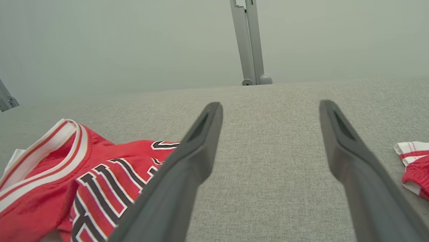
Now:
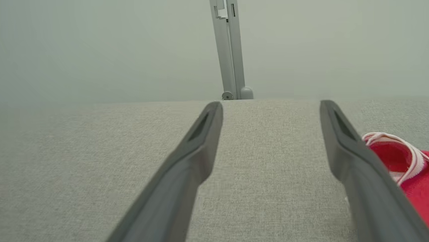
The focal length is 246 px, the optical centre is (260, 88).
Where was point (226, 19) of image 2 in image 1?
[244, 8]
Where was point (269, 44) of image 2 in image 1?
[287, 31]
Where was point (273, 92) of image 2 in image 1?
[292, 78]
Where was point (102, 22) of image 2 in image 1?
[126, 16]
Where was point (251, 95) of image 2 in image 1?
[270, 82]
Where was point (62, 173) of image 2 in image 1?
hidden
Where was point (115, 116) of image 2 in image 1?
[147, 103]
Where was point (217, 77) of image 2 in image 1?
[237, 65]
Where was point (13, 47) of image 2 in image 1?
[45, 43]
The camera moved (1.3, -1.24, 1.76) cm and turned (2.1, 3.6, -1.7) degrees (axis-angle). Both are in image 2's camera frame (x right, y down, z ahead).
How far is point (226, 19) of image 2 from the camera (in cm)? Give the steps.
Same point in image 1: (244, 8)
Lens distortion: small
Without the rotation = (244, 8) rotated by (-2.1, -3.6, 1.7) degrees = (231, 17)
Disparity in x = 231 − 226 = 5 px, too small to triangulate
Depth by eye ≈ 70.4 cm
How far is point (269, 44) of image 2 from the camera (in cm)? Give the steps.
Same point in image 1: (287, 31)
Lens distortion: small
Without the rotation = (287, 31) rotated by (-2.1, -3.6, 1.7) degrees = (273, 41)
Disparity in x = 273 − 269 = 4 px, too small to triangulate
Depth by eye ≈ 73.2 cm
